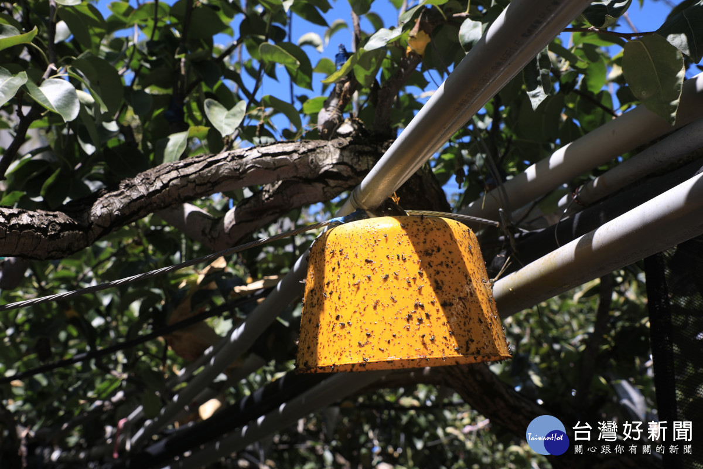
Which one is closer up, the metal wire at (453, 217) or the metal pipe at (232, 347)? the metal wire
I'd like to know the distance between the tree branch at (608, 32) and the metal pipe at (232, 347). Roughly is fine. 62 centimetres
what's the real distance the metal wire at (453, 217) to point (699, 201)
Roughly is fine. 22 centimetres
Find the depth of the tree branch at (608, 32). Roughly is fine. 57 centimetres
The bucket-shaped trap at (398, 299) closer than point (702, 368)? yes
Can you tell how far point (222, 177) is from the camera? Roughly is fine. 75 centimetres
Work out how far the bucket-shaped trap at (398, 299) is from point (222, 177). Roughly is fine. 32 centimetres
